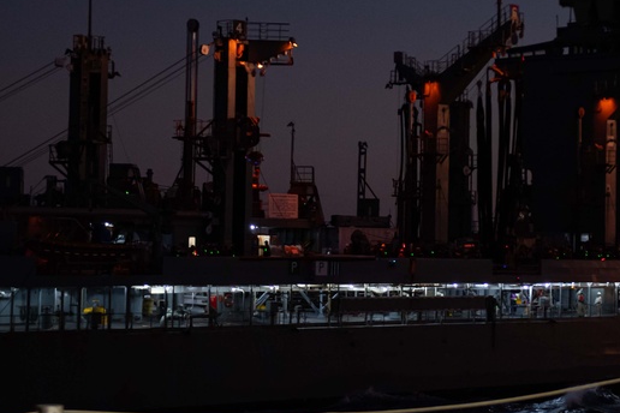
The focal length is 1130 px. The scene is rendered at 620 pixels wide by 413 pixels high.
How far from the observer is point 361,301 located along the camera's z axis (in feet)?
98.8

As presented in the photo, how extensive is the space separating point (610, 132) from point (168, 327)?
25197 mm

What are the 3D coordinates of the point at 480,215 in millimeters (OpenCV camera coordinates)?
(7184, 386, 47304)

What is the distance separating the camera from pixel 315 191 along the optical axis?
44.6 m

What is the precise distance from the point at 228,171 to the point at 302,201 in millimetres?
8483

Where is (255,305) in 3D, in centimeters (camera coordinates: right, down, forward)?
(-144, 264, 3034)

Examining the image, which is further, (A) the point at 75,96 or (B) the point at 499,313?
(A) the point at 75,96

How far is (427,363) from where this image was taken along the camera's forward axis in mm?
30212

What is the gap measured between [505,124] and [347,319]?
18077 millimetres

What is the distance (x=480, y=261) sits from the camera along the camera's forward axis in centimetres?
3374

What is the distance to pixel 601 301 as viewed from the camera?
36046mm

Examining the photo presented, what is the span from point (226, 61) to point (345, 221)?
1649 cm

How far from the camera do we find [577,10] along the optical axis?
531 inches

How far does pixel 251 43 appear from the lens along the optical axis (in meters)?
36.0

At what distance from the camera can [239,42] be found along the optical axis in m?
35.8

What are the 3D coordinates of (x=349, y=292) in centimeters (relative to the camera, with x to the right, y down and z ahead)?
(111, 243, 3196)

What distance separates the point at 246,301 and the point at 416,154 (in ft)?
62.9

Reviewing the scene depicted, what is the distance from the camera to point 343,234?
47.0 meters

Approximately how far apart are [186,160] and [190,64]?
12.5 ft
